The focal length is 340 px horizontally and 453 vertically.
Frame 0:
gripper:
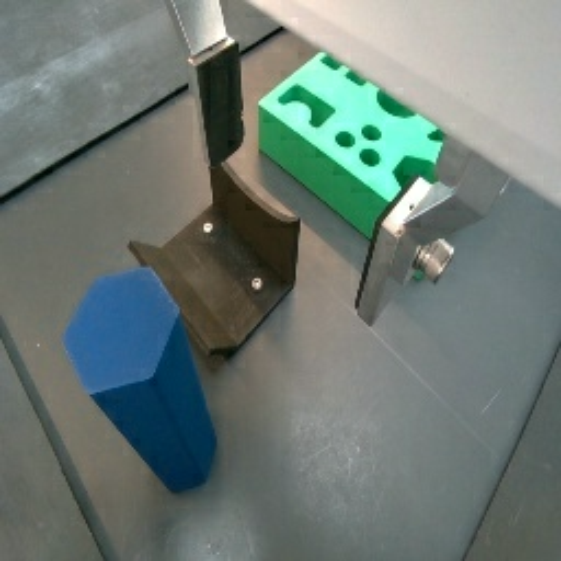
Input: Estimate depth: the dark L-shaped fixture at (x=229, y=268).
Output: Approx. 34.3 centimeters.
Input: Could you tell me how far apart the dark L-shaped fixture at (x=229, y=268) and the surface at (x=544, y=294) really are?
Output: Approx. 32.0 centimeters.
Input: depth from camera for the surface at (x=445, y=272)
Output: Approx. 35.4 centimeters.
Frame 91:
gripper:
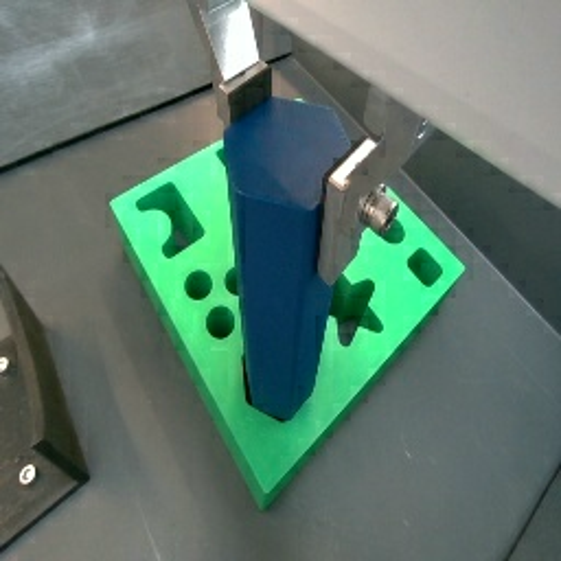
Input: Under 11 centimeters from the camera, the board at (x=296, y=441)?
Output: No.
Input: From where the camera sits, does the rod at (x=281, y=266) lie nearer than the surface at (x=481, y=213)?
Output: Yes.
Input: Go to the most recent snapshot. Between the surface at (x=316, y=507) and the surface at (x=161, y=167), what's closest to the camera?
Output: The surface at (x=316, y=507).
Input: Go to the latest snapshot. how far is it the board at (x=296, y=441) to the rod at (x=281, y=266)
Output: Approx. 12.6 centimeters.
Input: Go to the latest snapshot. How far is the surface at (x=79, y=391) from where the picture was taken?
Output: Approx. 27.7 centimeters.
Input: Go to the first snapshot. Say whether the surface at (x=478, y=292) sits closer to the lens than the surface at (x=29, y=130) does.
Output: Yes.
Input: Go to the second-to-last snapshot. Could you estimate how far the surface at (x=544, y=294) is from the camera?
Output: Approx. 34.3 centimeters.
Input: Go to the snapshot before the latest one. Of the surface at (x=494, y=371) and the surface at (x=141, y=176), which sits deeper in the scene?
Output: The surface at (x=141, y=176).
